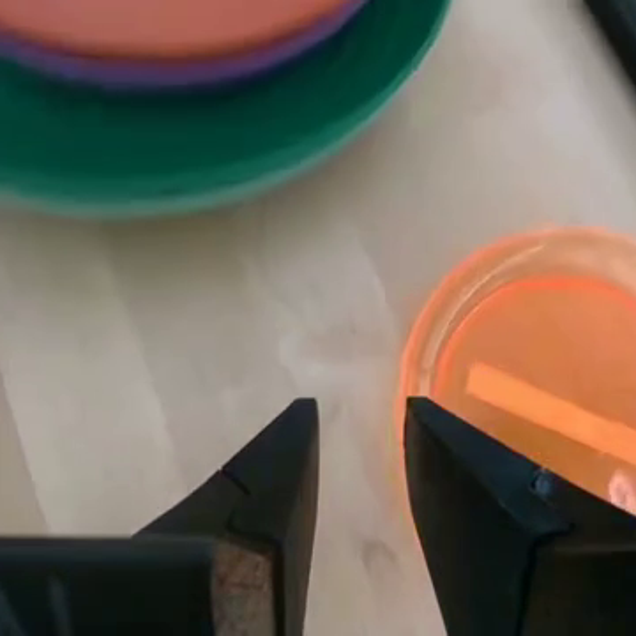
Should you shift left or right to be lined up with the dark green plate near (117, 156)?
Left.
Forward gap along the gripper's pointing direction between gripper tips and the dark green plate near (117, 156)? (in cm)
8.7 cm.
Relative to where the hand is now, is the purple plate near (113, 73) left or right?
Left.
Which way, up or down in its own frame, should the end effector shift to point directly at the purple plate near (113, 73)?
Up.
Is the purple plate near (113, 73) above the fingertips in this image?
Yes.
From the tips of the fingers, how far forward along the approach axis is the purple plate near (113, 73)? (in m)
0.097 m.
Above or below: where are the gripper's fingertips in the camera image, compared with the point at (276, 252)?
Below.
